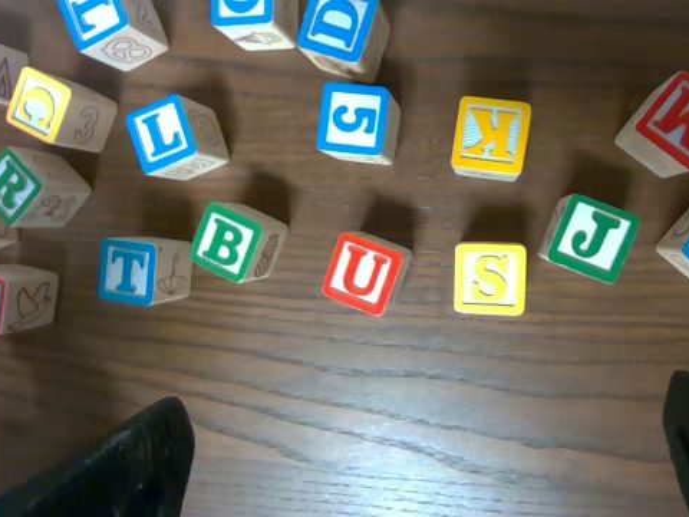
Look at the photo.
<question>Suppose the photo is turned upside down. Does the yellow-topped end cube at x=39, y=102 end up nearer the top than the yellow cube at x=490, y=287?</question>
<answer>No.</answer>
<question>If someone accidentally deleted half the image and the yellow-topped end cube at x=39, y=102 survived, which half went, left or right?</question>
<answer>Right.</answer>
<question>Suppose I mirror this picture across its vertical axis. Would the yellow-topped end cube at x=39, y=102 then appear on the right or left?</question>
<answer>Right.</answer>
